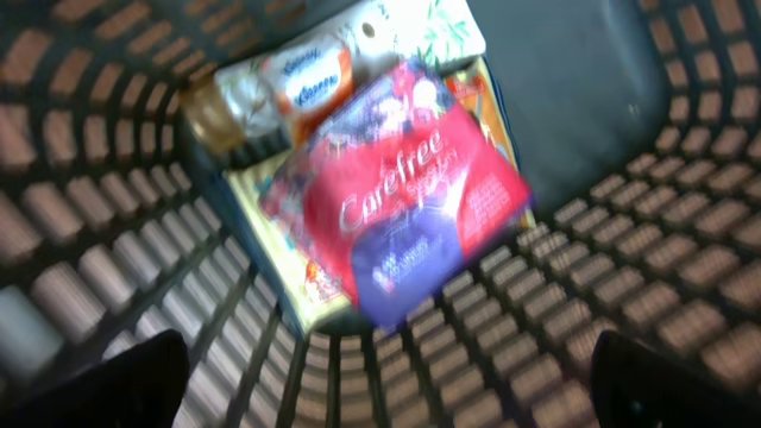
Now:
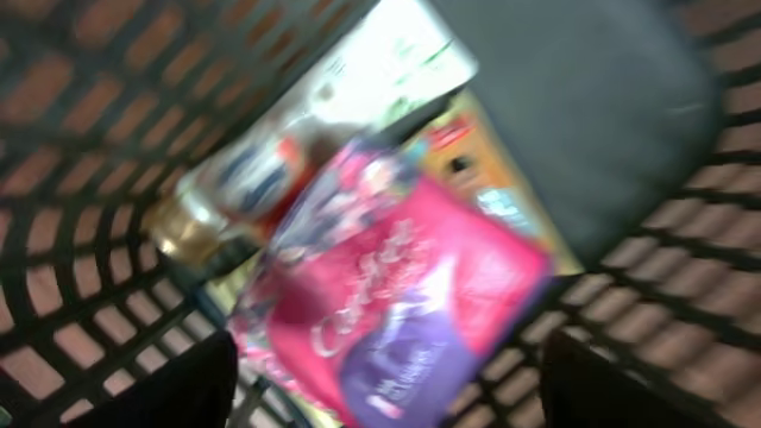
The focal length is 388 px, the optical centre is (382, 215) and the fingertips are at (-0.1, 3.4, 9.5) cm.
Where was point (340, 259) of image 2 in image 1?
[377, 152]
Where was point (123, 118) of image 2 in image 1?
out of view
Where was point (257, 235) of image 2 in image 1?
[293, 133]
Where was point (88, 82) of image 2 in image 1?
out of view
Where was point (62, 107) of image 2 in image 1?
out of view
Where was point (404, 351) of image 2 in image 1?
[412, 238]
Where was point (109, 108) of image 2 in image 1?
out of view
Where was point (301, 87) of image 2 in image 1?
[349, 16]
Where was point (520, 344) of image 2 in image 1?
[477, 268]
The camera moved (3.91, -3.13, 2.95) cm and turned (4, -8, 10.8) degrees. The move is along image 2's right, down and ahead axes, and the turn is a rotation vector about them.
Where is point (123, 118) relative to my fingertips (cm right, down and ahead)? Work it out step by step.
Same point in image 1: out of view, so can't triangulate
Estimated depth: about 16.7 cm
Right of the camera: about -11.3 cm
Down from the camera: about -4.2 cm
Offset = (right, down, depth) - fingertips = (-11.3, -4.2, 16.7) - (-0.1, 3.4, 9.5) = (-11.2, -7.6, 7.2) cm
If I closed now, would that point be between the fingertips? no
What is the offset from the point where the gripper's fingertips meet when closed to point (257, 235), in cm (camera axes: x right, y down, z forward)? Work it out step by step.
Same point in image 1: (293, 133)
Lens distortion: small
With the camera's turn undone = (293, 133) rotated by (-4, 8, -10.8) degrees = (338, 175)
Parallax in x = 338 - 257 = 81 px
Pixels from centre = 338 - 382 = -44 px
Depth = (focal length * move right - pixels from centre * move ahead) / parallax = (388 * 3.91 - (-44) * 2.95) / 81 = (1517.08 - (-129.8)) / 81 = 1646.88 / 81 = 20.3 cm
Right of the camera = (x - centre x) * depth / focal length = (257 - 382) * 20.3 / 388 = -6.5 cm
Down from the camera = (y - centre y) * depth / focal length = (235 - 215) * 20.3 / 388 = 1.0 cm
Offset = (right, down, depth) - fingertips = (-6.5, 1.0, 20.3) - (-0.1, 3.4, 9.5) = (-6.4, -2.4, 10.8) cm
If I closed now, would that point be between the fingertips? no
